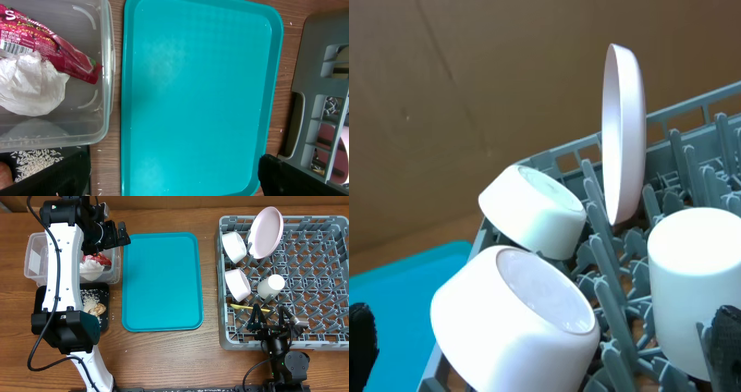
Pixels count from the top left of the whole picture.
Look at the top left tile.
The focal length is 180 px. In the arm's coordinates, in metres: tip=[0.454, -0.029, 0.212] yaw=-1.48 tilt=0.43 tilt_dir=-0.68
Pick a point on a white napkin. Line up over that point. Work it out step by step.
White napkin: at (30, 86)
Spot straight below the gripper: (135, 99)
Error right in the picture ≈ -0.130 m
Error up in the picture ≈ 0.027 m
Picture right, in the arm's axes = (cos(yaw), sin(yaw)) = (cos(-1.48), sin(-1.48)) = (0.091, -0.996)
Picture up, in the arm's axes = (-sin(yaw), cos(yaw)) = (0.996, 0.091)
Move = error right × picture right + error up × picture up = -0.130 × (0.091, -0.996) + 0.027 × (0.996, 0.091) = (0.015, 0.132) m
New position = tip + move = (0.454, -0.029) + (0.015, 0.132) = (0.469, 0.103) m
Distance to move = √(0.015² + 0.132²) = 0.133 m
Lined up before moving (within 0.02 m)? 0.133 ≥ 0.02, so no
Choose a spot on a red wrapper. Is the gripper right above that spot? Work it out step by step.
Red wrapper: at (60, 46)
Spot straight below the gripper: (135, 99)
Error right in the picture ≈ -0.098 m
Error up in the picture ≈ 0.078 m
Picture right, in the arm's axes = (cos(yaw), sin(yaw)) = (cos(-1.48), sin(-1.48)) = (0.091, -0.996)
Picture up, in the arm's axes = (-sin(yaw), cos(yaw)) = (0.996, 0.091)
Move = error right × picture right + error up × picture up = -0.098 × (0.091, -0.996) + 0.078 × (0.996, 0.091) = (0.069, 0.105) m
New position = tip + move = (0.454, -0.029) + (0.069, 0.105) = (0.523, 0.076) m
Distance to move = √(0.069² + 0.105²) = 0.126 m
Lined up (within 0.02 m)? 0.126 ≥ 0.02, so no
